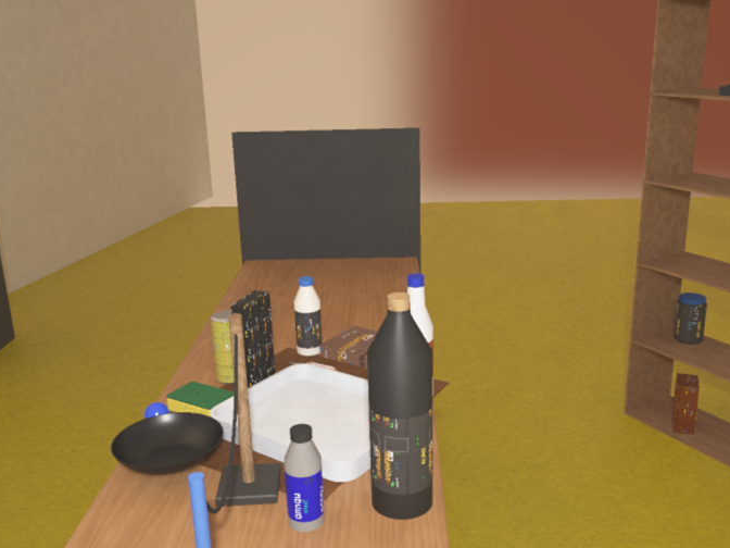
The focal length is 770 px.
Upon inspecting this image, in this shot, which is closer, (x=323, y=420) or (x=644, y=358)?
(x=323, y=420)

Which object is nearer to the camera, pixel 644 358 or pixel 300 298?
pixel 300 298

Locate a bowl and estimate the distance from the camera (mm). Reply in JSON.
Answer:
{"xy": [167, 443], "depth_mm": 1268}

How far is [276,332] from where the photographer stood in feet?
5.692

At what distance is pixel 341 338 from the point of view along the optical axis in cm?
161.8

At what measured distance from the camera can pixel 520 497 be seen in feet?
7.024

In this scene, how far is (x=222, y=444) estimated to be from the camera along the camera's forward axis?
1268mm

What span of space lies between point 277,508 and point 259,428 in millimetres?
230

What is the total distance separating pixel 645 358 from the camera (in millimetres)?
2554

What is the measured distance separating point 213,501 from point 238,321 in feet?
0.902

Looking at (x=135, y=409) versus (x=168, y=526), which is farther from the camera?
(x=135, y=409)

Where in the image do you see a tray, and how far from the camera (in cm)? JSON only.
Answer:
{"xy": [313, 406], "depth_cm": 138.0}

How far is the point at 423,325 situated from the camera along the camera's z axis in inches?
52.93

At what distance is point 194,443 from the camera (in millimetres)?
1263

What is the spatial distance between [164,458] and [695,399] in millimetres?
1779

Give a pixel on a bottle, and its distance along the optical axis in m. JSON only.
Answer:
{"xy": [401, 414], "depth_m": 1.010}

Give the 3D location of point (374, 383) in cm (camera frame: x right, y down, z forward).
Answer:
(1.2, 14.4, 101.6)

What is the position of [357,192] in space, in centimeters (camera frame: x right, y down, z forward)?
(-2.0, -23.3, 221.5)

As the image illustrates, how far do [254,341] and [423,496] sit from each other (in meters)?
0.495

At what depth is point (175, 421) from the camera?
50.84 inches
